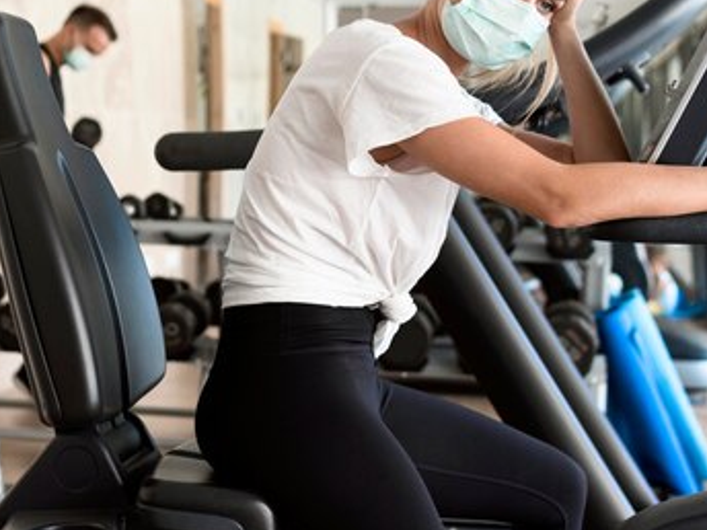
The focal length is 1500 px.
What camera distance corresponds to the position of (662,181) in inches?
53.9

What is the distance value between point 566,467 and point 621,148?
1.21 ft

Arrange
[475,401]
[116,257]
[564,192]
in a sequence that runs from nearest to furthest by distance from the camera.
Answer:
[564,192]
[116,257]
[475,401]

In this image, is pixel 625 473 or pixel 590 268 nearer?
pixel 625 473

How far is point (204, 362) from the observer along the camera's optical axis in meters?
4.63

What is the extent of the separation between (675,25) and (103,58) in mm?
3371

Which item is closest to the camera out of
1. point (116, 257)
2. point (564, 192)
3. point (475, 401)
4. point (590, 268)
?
point (564, 192)

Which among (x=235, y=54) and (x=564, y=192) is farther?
(x=235, y=54)

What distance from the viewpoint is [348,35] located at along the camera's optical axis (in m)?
1.47

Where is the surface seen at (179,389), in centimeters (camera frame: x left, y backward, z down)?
(66, -568, 47)

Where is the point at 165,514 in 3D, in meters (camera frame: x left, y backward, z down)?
(0.19, -1.55, 0.26)

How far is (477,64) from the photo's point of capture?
159 cm

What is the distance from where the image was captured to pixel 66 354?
154cm

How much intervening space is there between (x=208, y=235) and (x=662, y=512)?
3153 millimetres

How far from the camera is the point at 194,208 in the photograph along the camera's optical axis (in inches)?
205

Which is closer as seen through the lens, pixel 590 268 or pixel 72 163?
pixel 72 163

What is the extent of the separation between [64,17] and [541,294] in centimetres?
212

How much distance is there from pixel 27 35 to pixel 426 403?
1.97ft

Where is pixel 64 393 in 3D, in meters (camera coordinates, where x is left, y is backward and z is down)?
(0.30, -1.55, 0.13)

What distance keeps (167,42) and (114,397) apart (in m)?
3.74

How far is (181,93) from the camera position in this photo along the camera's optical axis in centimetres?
519

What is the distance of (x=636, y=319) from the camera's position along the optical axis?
415cm

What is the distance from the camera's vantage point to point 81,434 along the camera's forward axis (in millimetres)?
1603
